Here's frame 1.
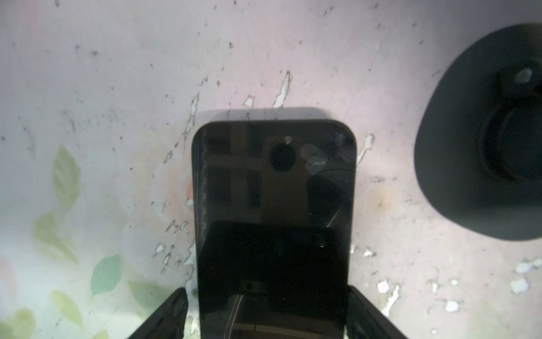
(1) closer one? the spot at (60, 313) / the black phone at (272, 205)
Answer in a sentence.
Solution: Comparing how far the spot at (60, 313) and the black phone at (272, 205) are from the camera, the nearer is the black phone at (272, 205).
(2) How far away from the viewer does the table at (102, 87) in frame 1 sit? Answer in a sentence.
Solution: By my estimate, the table at (102, 87) in frame 1 is 94mm from the camera.
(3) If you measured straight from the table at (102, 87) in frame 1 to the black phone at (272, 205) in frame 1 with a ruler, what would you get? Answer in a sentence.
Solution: As the crow flies, the table at (102, 87) in frame 1 to the black phone at (272, 205) in frame 1 is 100mm.
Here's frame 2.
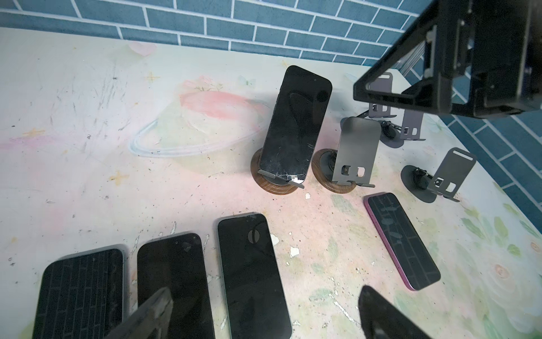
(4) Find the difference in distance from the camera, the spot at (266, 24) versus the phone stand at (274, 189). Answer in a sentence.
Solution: The difference in camera distance, the spot at (266, 24) minus the phone stand at (274, 189), is 180mm.
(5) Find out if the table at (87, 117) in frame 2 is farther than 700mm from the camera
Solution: No.
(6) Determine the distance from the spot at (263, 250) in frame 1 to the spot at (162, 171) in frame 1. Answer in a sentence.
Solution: distance from the spot at (263, 250) in frame 1 to the spot at (162, 171) in frame 1 is roughly 62mm
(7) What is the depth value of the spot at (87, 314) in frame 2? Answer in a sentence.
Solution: The camera's distance to the spot at (87, 314) in frame 2 comes out to 189mm.
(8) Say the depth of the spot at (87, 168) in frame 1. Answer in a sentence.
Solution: The spot at (87, 168) in frame 1 is at a depth of 100mm.
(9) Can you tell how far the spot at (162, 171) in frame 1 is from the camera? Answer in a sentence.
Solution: Relative to the camera, the spot at (162, 171) in frame 1 sits at a depth of 97mm.
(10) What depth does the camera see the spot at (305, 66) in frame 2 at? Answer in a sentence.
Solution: Relative to the camera, the spot at (305, 66) in frame 2 sits at a depth of 534mm.
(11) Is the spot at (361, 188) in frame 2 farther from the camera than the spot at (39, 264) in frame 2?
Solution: Yes.
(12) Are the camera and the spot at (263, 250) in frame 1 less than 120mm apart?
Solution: Yes.
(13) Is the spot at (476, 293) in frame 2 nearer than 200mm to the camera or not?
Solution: No.
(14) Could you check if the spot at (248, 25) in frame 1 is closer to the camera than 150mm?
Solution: Yes.
